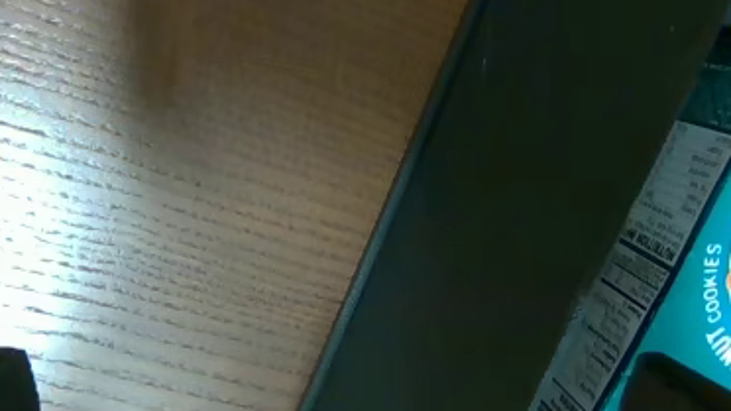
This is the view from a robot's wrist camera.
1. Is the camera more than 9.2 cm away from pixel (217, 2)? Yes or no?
Yes.
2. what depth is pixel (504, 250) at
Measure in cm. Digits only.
14.0
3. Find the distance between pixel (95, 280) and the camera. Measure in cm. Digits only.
17.1
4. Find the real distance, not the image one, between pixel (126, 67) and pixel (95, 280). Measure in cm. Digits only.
5.9
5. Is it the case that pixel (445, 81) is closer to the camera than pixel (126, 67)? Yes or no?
No.
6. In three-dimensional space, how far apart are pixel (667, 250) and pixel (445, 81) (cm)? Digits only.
7.4
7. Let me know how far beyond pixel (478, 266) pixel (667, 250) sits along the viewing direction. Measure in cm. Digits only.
2.8
